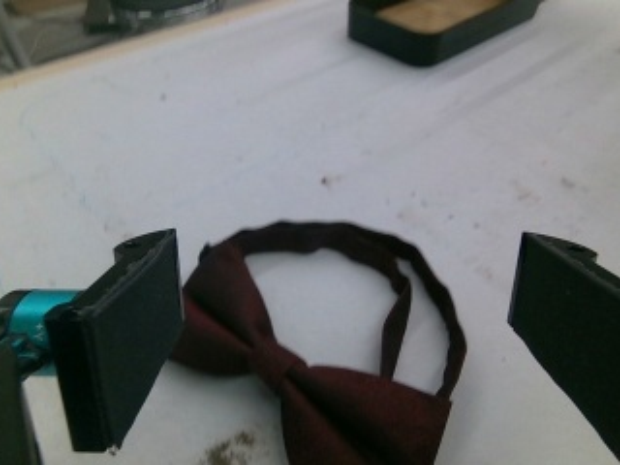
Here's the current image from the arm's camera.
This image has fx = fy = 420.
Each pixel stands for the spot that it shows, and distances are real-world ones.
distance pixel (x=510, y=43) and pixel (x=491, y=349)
323 millimetres
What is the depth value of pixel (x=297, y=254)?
214 millimetres
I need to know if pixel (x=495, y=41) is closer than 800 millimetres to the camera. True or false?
true
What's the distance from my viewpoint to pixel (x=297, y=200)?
241 millimetres
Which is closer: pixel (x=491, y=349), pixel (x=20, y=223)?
pixel (x=491, y=349)
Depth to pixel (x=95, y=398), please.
63 millimetres
